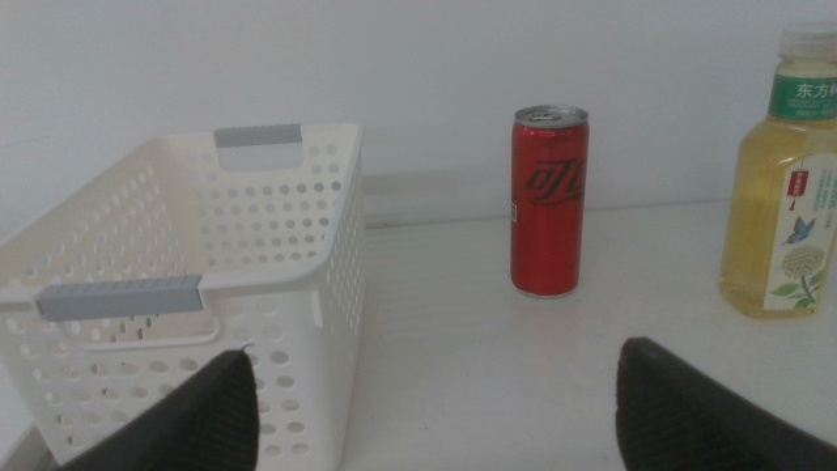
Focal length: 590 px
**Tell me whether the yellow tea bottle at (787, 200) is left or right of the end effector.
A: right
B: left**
A

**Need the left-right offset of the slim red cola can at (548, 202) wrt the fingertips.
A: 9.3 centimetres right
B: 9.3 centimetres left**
A

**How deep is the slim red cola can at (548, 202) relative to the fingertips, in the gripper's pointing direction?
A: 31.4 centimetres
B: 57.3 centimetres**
A

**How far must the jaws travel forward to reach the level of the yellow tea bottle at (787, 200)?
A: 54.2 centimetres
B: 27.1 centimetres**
B

